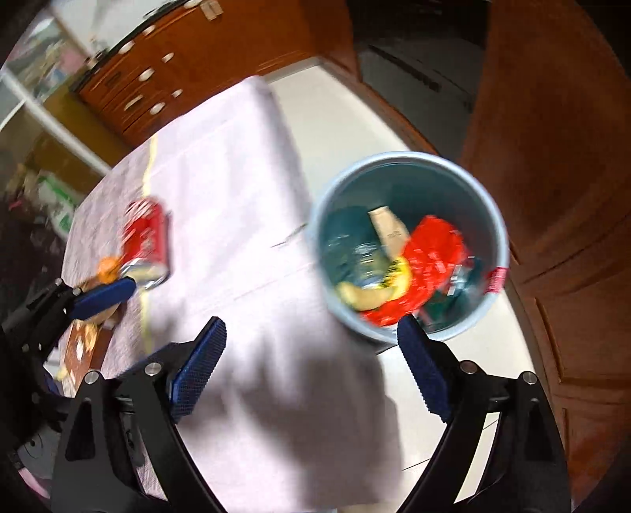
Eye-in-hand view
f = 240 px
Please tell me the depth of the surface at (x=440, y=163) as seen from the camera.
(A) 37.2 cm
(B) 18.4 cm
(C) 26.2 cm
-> (C) 26.2 cm
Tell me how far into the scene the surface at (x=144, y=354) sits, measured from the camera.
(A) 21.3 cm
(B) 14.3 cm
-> (A) 21.3 cm
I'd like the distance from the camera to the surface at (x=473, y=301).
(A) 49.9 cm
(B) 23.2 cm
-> (B) 23.2 cm
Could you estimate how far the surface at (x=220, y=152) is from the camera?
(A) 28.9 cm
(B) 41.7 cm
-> (A) 28.9 cm
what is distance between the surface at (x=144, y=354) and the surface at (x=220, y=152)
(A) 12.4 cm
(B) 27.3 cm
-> (B) 27.3 cm
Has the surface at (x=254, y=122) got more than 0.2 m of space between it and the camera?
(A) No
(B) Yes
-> (B) Yes
